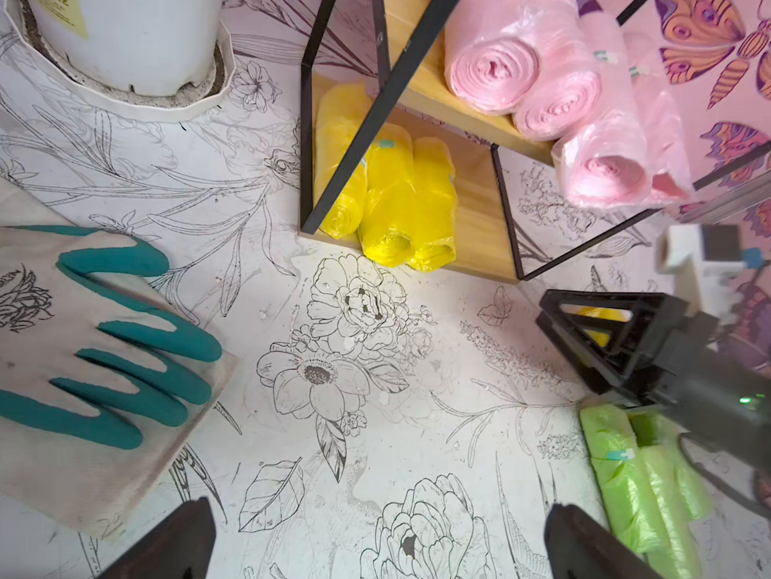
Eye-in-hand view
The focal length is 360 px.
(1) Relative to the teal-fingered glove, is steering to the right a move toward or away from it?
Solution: away from
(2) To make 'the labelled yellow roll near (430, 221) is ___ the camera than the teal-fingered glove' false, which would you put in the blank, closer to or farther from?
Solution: closer to
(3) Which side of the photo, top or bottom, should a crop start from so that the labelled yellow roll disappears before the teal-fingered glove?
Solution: top
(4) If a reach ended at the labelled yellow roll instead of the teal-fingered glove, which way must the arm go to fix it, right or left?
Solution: left
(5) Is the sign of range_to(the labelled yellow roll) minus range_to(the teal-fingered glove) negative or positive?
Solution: positive
